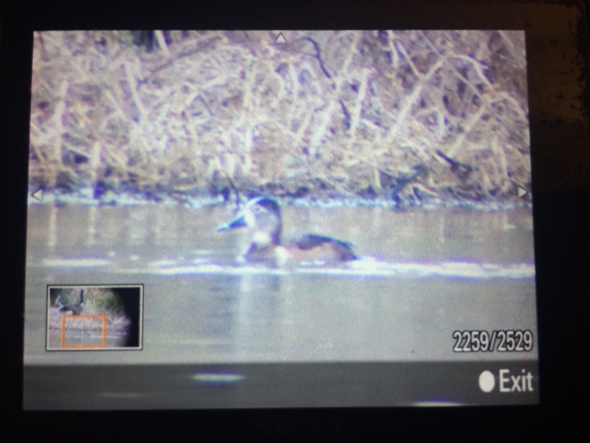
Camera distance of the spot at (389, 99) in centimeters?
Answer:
About 10.4 centimetres
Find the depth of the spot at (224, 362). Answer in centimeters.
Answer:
About 10.1 centimetres
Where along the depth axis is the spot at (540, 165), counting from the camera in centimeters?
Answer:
About 10.4 centimetres
